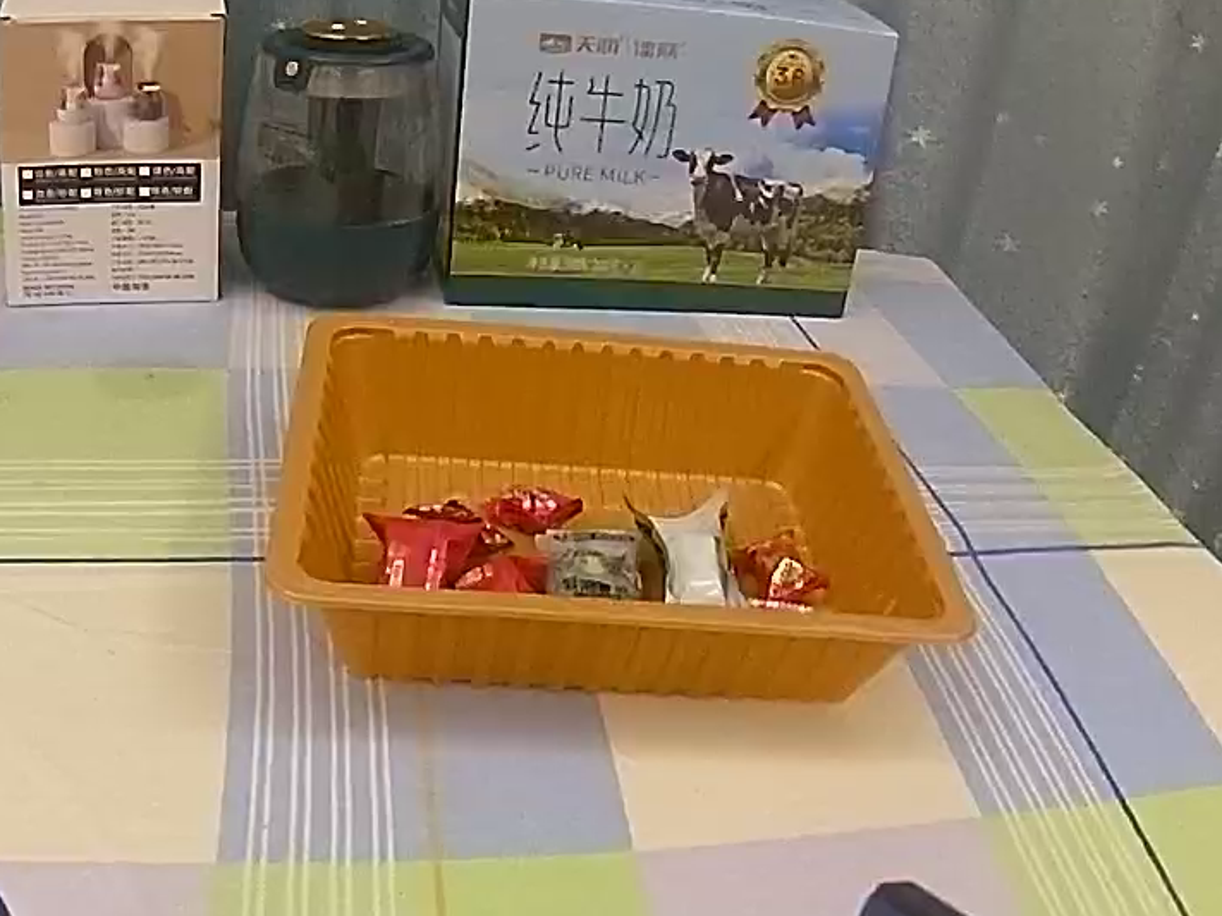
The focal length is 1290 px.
Question: With y measured upward from the image's bottom edge, which of the dark jar or the wrapped snacks comes first when sorting by y descending? Return JSON.
Answer: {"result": "the dark jar"}

Question: Which vertical edge of the frame is not the closest one to the orange tray at pixel (885, 459), left or right? Return JSON.
Answer: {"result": "left"}

Question: If this photo were placed immediately to the left of another photo, would the orange tray at pixel (885, 459) be closer to the join than to this photo's outer edge? Return JSON.
Answer: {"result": "yes"}

Question: When the wrapped snacks is spotted after the dark jar during a straight side-to-side glance across the photo, toward which side, left or right, is the glance moving? Return JSON.
Answer: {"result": "right"}

Question: Is it true that the dark jar is anywhere but the right half of the image? Return JSON.
Answer: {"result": "yes"}

